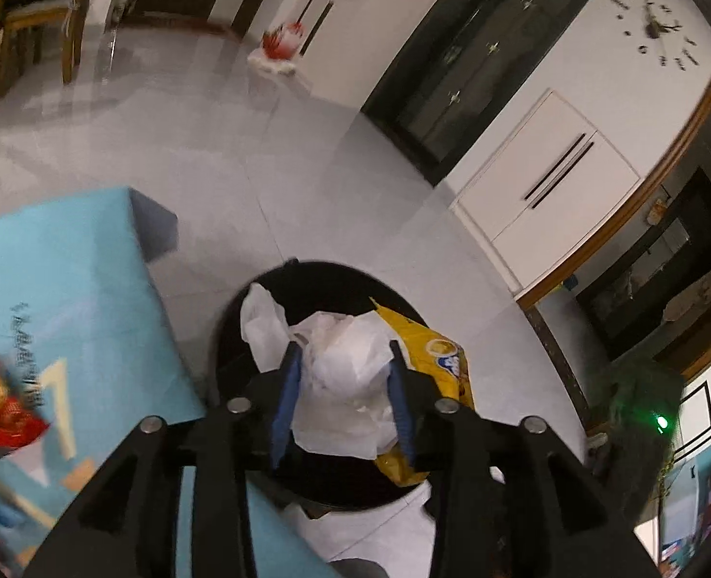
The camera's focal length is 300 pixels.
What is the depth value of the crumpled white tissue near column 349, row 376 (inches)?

5 in, roughly.

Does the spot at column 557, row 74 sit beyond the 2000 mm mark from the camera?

Nope.

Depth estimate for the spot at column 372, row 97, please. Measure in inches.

Approximately 76 in.

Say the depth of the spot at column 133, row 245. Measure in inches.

It's roughly 9 in from the lens.

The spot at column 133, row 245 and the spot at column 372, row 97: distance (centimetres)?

roughly 225 cm

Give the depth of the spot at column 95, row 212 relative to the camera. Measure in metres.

Estimated at 0.21 m.

